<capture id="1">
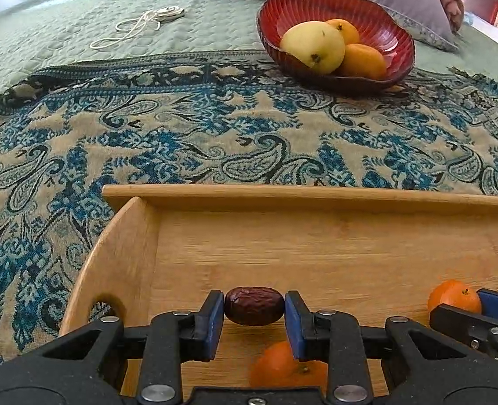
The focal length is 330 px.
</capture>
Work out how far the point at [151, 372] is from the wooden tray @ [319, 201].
17 cm
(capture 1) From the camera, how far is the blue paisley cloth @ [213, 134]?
29 cm
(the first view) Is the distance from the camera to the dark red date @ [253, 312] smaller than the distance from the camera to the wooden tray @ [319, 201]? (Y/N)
Y
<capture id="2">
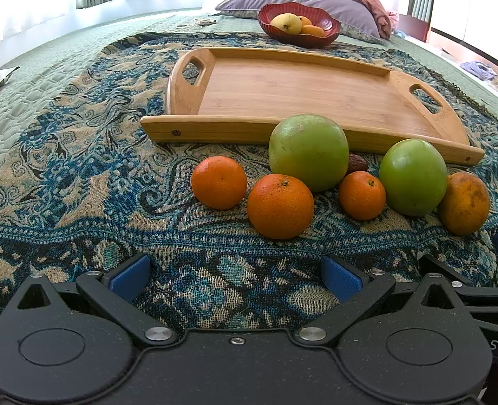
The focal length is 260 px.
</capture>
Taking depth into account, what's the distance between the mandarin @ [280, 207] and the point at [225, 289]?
5 cm
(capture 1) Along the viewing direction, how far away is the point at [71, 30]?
56 cm
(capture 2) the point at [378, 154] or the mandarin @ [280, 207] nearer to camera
the mandarin @ [280, 207]
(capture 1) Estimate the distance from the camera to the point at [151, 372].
7 cm
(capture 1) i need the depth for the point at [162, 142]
28 cm
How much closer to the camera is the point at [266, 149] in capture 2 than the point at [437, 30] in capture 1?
38 cm
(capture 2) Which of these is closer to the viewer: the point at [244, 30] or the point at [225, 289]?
the point at [225, 289]
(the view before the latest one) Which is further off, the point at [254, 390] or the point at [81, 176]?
the point at [81, 176]
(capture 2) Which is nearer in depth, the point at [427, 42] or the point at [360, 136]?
the point at [360, 136]
